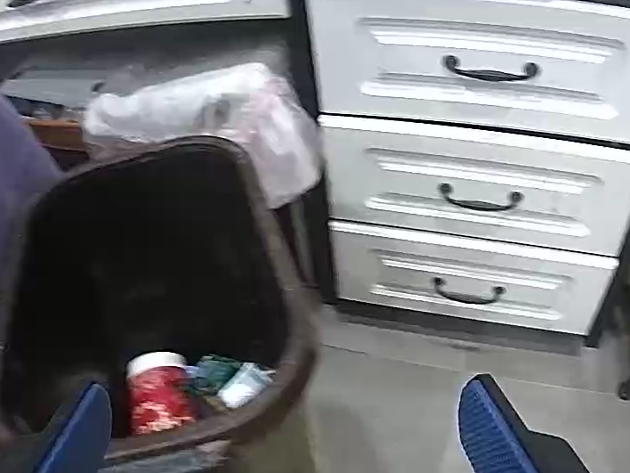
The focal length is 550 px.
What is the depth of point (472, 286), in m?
0.798
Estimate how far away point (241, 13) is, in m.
0.639
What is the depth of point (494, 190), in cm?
67.8
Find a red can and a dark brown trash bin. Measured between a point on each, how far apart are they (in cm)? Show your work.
Red can: pixel (157, 377), depth: about 53.8 cm
Dark brown trash bin: pixel (157, 248), depth: about 53.5 cm
Gap in the image plane: about 13.2 cm
Depth gap = 53.8 - 53.5 = 0.3 cm
Straight-line distance = sqrt(gap in the image plane^2 + depth gap^2) = sqrt(13.2^2 + 0.3^2) = 13.2 cm
